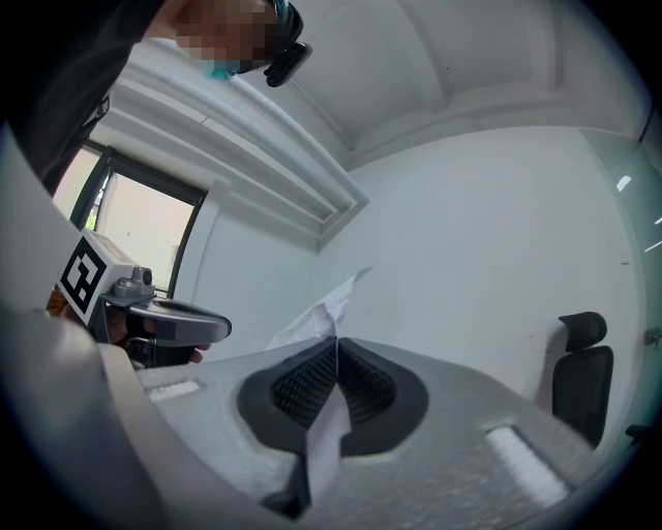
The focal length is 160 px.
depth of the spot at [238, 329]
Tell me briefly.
The z-distance from the camera to the spot at [238, 329] is 93.2 cm.

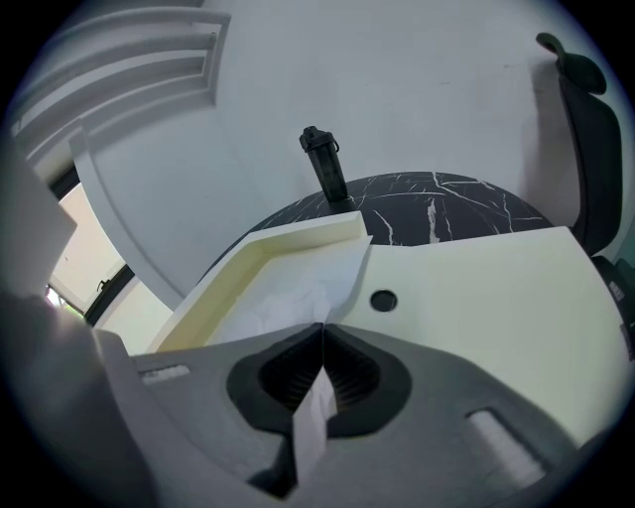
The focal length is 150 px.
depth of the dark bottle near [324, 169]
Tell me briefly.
The z-distance from the camera to the dark bottle near [324, 169] is 40.1 cm.

